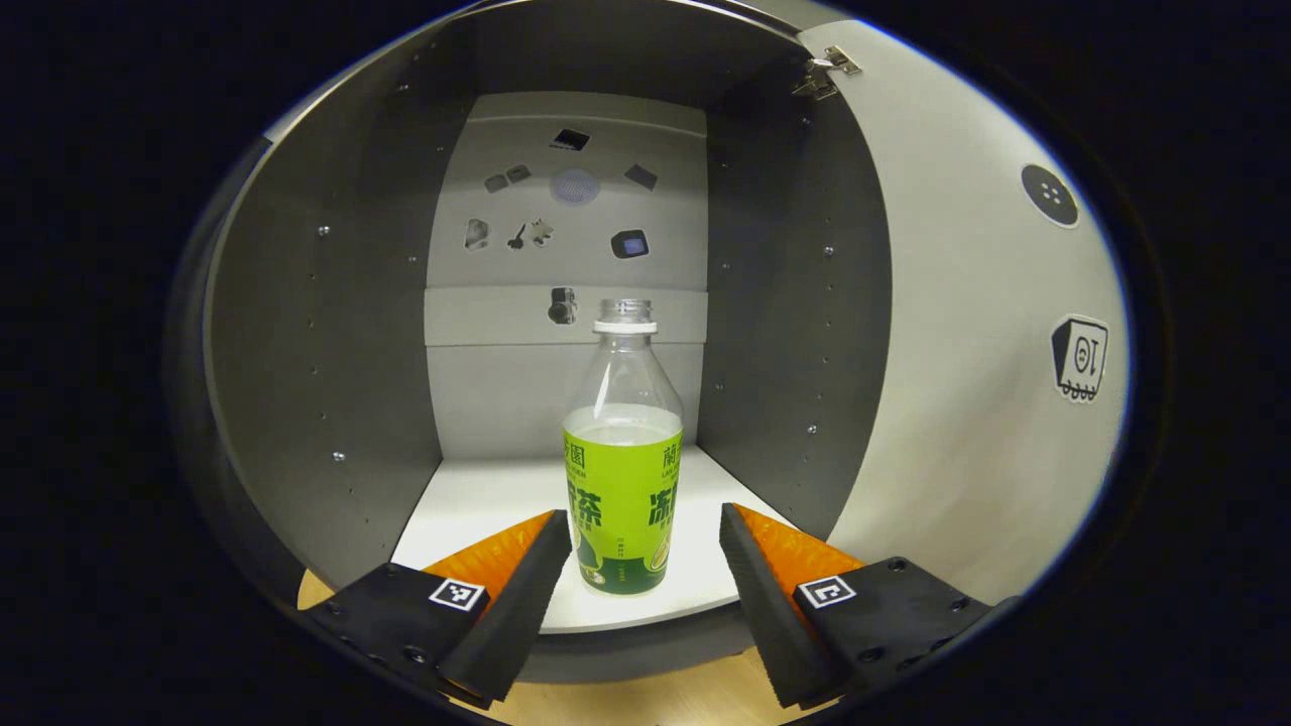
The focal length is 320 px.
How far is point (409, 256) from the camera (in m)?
0.254
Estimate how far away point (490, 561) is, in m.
0.087
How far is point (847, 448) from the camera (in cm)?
19.3
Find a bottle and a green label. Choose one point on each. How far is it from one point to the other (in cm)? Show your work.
Bottle: at (625, 406), depth ≈ 15.2 cm
Green label: at (620, 477), depth ≈ 13.9 cm
Gap across the image ≈ 3.6 cm
Depth gap = 15.2 − 13.9 = 1.3 cm
Total distance = √(gap across the image² + depth gap²) = √(3.6² + 1.3²) = 3.8 cm
